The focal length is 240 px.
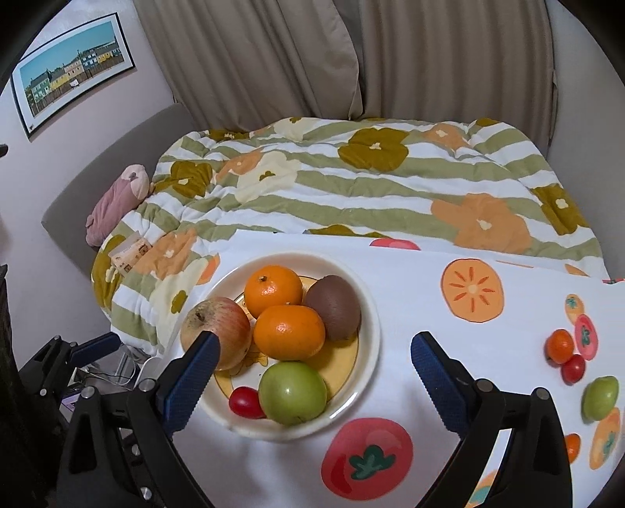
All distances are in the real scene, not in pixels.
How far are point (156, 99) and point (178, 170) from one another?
67.8 centimetres

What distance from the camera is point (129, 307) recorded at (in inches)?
22.86

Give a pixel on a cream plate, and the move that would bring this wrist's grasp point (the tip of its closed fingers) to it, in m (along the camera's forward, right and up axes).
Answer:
[371,313], offset (0.075, 0.050, -0.004)

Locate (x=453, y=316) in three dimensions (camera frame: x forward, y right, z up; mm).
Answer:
(214, 145, -51)

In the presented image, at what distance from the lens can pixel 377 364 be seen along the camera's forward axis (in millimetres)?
206

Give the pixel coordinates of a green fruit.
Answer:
(600,397)

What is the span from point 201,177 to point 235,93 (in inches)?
25.62

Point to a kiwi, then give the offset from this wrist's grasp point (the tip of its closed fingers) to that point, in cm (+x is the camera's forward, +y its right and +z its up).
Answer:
[334, 309], offset (7.9, 1.8, 0.0)

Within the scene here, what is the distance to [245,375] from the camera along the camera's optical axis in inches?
8.62

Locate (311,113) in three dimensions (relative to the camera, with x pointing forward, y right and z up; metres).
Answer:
(1.082, -0.010, 0.810)

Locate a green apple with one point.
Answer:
(293, 393)

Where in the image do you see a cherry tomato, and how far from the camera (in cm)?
(244,403), 17.7 cm

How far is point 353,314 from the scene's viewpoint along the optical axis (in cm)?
20.7

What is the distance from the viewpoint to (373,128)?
0.790m

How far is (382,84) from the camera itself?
2.777 feet

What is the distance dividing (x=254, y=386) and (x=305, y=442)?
0.074 meters

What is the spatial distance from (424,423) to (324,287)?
159 mm

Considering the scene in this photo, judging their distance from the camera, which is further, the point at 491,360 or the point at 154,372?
the point at 154,372

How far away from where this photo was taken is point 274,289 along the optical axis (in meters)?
0.221

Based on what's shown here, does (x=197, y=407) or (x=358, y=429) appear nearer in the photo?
(x=358, y=429)

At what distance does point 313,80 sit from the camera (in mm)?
865

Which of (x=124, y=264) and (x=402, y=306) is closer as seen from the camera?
(x=402, y=306)

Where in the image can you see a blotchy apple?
[219, 332]
